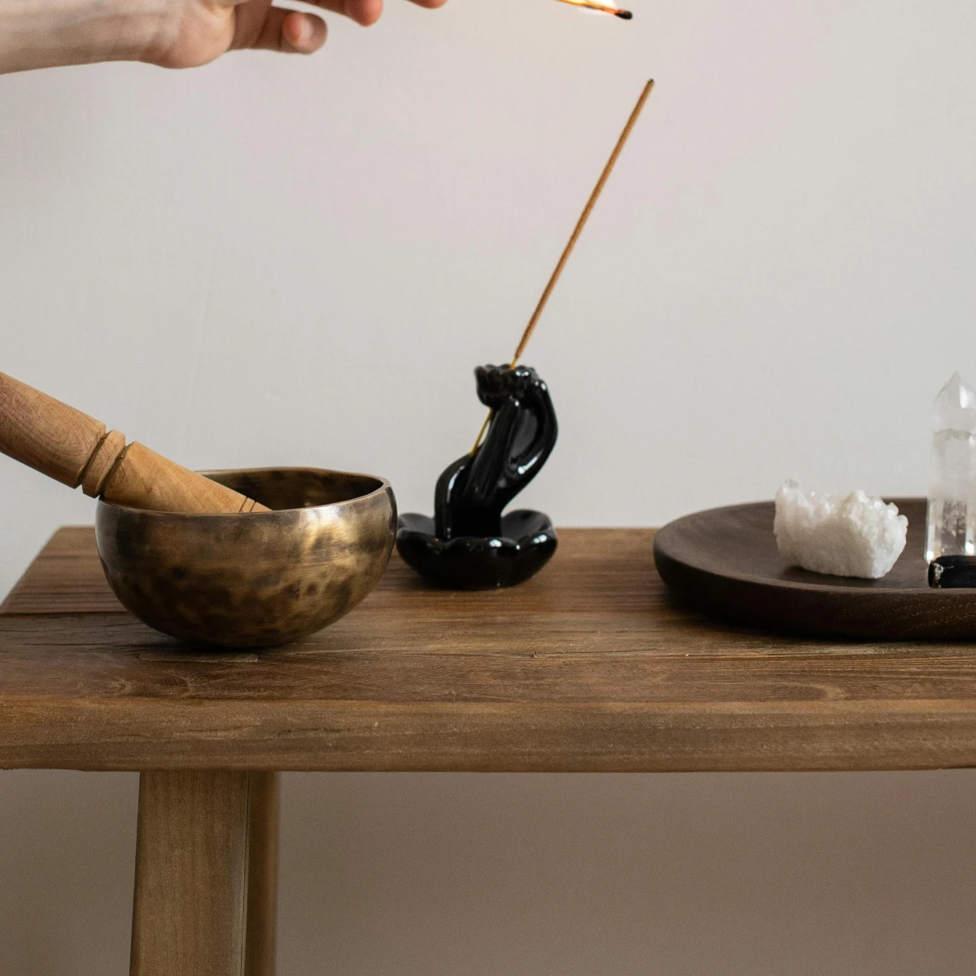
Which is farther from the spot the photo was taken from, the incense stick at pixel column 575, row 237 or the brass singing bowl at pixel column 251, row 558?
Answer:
incense stick
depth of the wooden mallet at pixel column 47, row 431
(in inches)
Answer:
27.4
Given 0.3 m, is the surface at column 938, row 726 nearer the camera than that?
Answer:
no
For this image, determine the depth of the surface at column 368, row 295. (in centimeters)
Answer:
98.0
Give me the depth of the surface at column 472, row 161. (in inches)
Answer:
38.7
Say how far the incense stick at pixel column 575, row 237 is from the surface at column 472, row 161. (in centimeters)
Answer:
17.4
